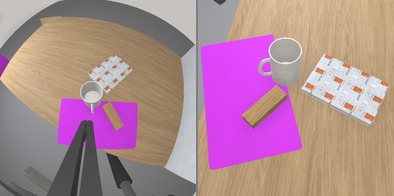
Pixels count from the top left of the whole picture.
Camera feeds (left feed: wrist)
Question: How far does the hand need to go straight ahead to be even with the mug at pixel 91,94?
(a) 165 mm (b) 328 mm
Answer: (b) 328 mm

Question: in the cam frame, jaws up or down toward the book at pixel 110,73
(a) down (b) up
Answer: (b) up

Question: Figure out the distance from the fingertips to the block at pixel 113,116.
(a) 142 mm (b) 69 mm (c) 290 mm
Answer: (c) 290 mm

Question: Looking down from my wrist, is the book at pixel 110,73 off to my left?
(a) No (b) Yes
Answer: (a) No

